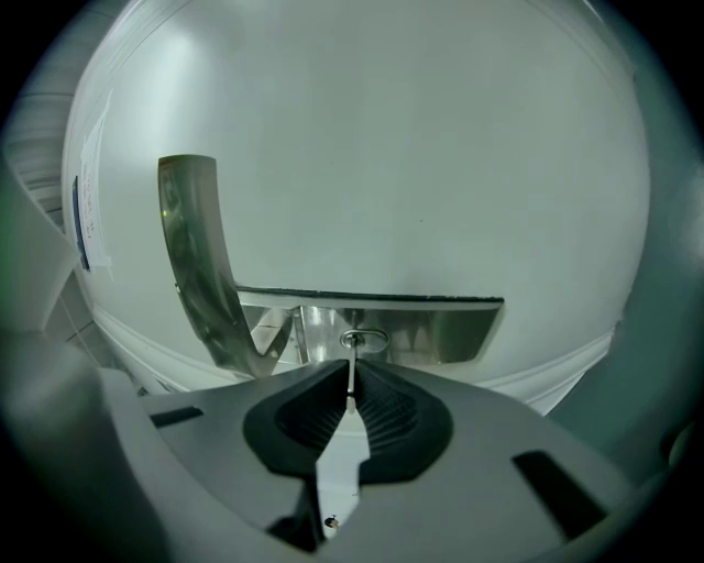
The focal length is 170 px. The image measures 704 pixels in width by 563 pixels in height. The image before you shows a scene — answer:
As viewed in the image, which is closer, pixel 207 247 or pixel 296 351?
pixel 207 247

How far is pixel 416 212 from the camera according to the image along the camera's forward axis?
0.104 metres

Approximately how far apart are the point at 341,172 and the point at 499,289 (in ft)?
0.539

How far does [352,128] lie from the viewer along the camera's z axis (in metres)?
0.085

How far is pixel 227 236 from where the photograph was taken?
0.115 meters

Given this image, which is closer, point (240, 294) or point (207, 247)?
point (207, 247)

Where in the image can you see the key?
(352, 379)

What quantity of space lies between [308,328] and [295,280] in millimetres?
40

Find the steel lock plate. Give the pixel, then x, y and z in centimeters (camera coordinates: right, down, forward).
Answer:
(428,330), at (6.5, 4.4, 13.2)

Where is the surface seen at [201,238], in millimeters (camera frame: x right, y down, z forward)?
(-77, -21, 67)

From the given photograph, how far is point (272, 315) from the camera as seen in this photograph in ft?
0.403

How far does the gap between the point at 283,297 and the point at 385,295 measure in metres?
0.081

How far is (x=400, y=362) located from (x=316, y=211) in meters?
0.150

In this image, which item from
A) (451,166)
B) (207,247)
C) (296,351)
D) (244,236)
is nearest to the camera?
(207,247)

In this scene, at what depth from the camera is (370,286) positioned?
4.94 inches

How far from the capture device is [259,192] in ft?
0.333

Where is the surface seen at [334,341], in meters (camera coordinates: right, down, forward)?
(-0.015, 0.053, 0.135)

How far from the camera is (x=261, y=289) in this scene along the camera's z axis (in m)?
0.130

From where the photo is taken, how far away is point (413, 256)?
115 millimetres
